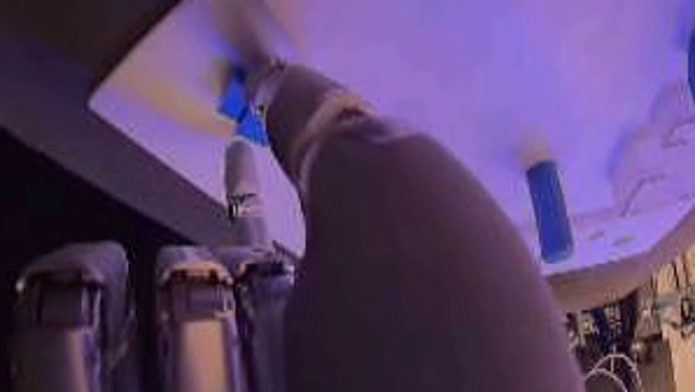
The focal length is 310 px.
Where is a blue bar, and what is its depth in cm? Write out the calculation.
Location: (549, 215)
Opposite edges: (539, 162), (559, 260)
Size in the image = sqrt((559 - 539)^2 + (260 - 162)^2) = 100 px
Physical size: about 3.8 cm
Distance = focal length * physical size / size in the image = 310 * 3.8 / 100 = 11.8 cm
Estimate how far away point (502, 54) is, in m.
0.084
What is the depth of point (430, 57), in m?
0.089
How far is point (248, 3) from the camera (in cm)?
9.0
